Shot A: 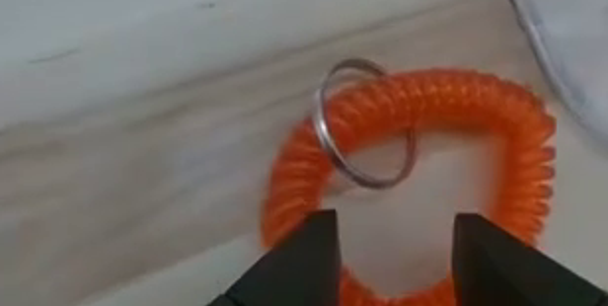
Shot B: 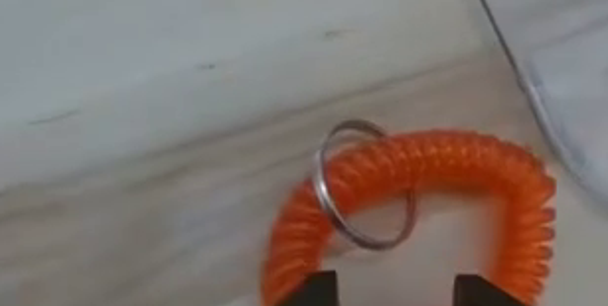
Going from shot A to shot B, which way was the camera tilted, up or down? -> up
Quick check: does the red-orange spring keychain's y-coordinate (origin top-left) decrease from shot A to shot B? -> no
